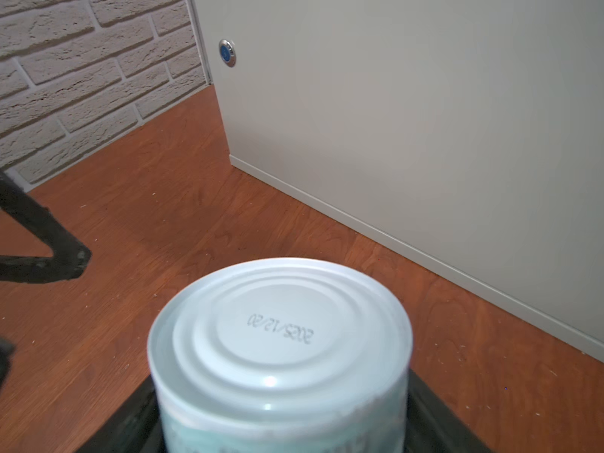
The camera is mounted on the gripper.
Relative to the camera, the spot at (160,57) sits at a depth of 0.59 m.
The distance between the camera and the spot at (442,416) comes out to 0.07 m.
Along the camera's viewing axis, the spot at (162,426) is 0.07 m out.
